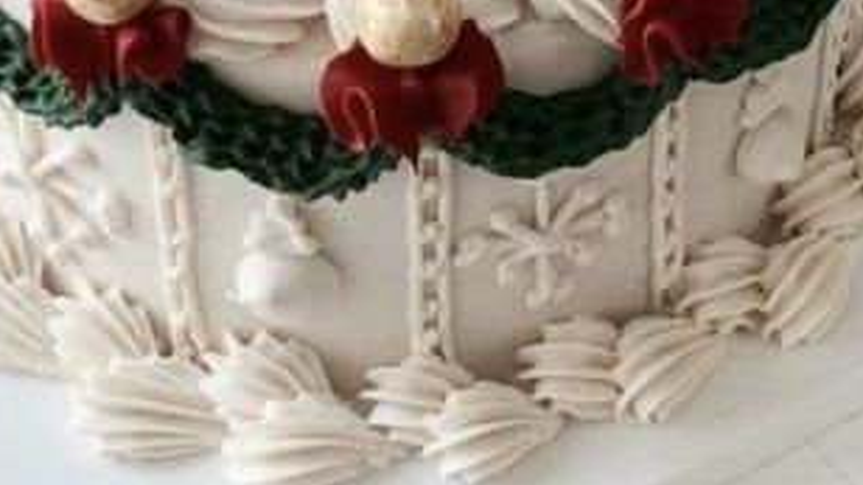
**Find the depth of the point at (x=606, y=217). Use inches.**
28.6

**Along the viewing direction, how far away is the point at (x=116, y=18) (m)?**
0.685

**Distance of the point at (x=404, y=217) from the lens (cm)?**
71.1

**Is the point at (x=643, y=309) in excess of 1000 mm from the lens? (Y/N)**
N.

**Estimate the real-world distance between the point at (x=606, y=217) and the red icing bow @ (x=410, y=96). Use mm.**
57

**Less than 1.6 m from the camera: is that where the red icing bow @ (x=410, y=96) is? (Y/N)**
Y.

